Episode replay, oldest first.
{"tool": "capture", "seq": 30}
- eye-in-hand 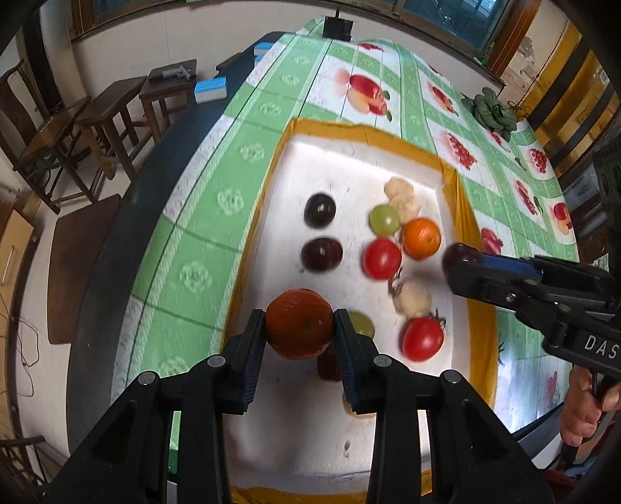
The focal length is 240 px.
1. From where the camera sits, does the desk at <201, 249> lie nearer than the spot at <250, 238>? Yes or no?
no
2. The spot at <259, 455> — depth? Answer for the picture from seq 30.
~115 millimeters
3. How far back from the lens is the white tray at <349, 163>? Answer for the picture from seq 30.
~228 millimeters
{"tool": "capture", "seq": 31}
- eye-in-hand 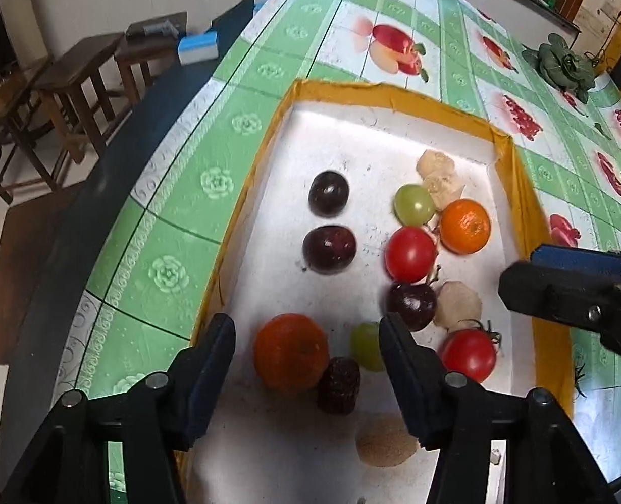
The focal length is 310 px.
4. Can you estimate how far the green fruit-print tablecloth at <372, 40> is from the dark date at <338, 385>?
~326 millimeters
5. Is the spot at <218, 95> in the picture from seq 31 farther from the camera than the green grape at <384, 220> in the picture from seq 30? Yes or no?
yes
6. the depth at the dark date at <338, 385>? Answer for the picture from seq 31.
~135 millimeters
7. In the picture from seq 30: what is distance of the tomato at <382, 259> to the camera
~164 millimeters
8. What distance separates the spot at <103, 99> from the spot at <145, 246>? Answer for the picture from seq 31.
~1460 millimeters
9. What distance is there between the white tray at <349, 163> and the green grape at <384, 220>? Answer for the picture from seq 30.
~81 millimeters
